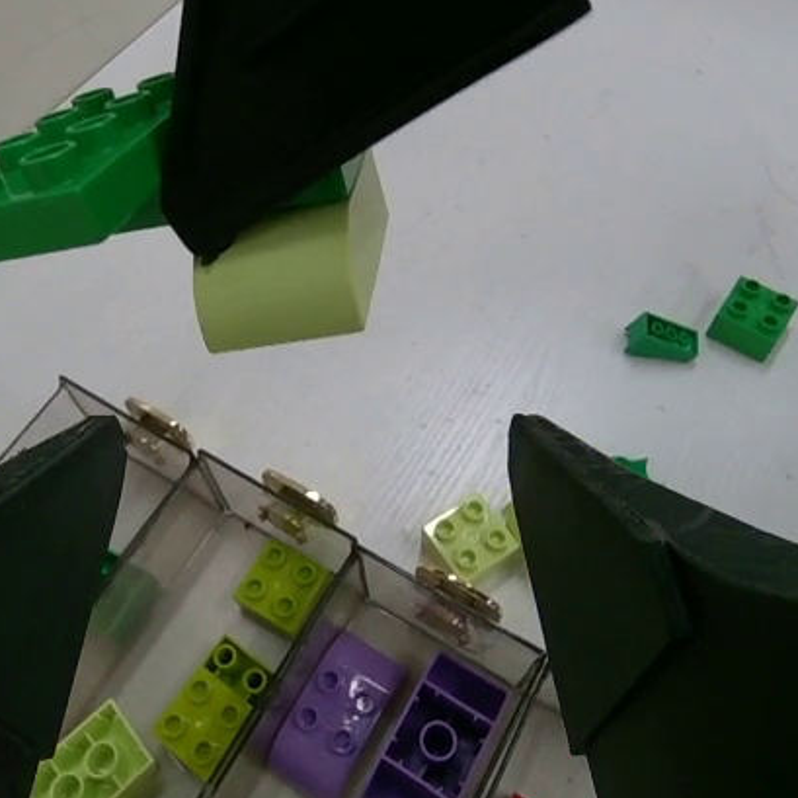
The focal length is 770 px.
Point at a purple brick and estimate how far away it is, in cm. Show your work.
Pixel: (322, 738)
Edges: (298, 698), (370, 737)
Size in pixels = sqrt((370 - 298)^2 + (737 - 698)^2) = 82 px
Real size ≈ 3.2 cm
Distance from the camera = focal length * real size / size in pixels = 770 * 3.2 / 82 = 30.0 cm
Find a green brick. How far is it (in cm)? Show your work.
Pixel: (283, 586)
Edges: (261, 621), (301, 554)
Size in pixels = sqrt((301 - 261)^2 + (621 - 554)^2) = 78 px
Real size ≈ 3.3 cm
Distance from the camera = focal length * real size / size in pixels = 770 * 3.3 / 78 = 32.6 cm
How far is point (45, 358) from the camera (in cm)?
43.5
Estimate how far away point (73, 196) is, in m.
0.114
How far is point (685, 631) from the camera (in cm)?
7.2
